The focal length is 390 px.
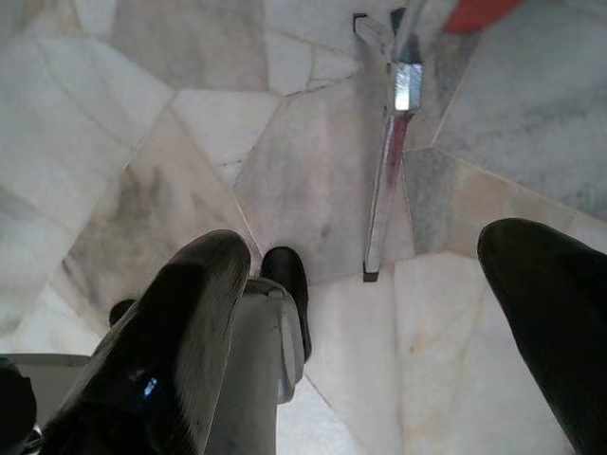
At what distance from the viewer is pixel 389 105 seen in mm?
318

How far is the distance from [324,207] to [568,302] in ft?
1.866

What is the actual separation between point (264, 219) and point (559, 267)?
1.905ft

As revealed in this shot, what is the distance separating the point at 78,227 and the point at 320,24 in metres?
0.538

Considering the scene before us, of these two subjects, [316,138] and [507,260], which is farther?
[316,138]

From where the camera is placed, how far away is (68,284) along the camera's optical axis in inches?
25.98

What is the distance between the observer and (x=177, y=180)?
64.9cm

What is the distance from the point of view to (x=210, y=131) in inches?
25.46

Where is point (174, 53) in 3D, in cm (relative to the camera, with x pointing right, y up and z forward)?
(-22.1, 29.2, 65.2)

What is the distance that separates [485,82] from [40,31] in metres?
0.770

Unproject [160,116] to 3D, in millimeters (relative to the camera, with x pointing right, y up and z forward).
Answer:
(-245, 185, 653)

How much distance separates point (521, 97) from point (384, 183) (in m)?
0.375

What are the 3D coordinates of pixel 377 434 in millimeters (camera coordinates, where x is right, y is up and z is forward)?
(122, -348, 630)

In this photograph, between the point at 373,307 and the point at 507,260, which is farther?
the point at 373,307

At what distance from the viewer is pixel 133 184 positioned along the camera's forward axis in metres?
0.654

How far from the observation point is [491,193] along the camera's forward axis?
62.1 cm

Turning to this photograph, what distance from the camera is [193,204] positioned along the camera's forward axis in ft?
2.123

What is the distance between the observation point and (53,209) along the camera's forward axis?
2.178 ft

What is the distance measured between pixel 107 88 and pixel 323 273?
1.609 feet

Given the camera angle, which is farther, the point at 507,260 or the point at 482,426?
the point at 482,426

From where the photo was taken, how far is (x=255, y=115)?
642 millimetres
